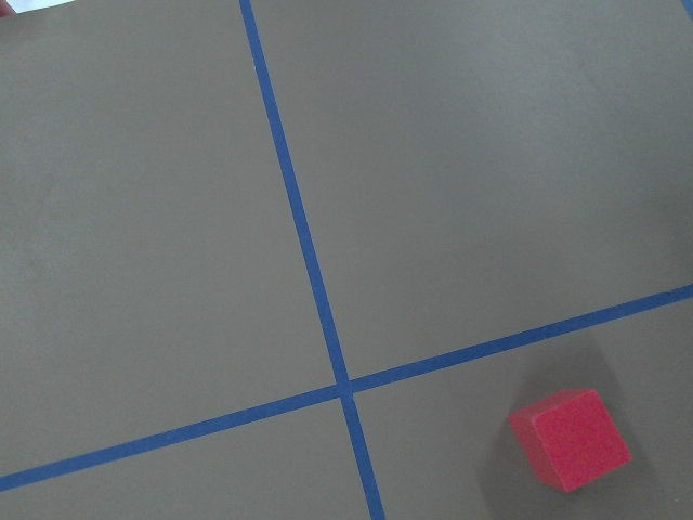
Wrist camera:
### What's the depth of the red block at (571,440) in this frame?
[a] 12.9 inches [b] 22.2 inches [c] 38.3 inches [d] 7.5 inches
a

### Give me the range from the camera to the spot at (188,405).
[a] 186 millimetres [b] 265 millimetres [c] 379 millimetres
c

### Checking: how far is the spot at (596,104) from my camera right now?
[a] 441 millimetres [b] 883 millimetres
a

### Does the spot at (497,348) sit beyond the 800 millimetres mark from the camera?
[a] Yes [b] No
b

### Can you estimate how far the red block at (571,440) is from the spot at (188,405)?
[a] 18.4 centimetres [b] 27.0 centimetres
b

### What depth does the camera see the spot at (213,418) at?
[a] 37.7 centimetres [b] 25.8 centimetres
a

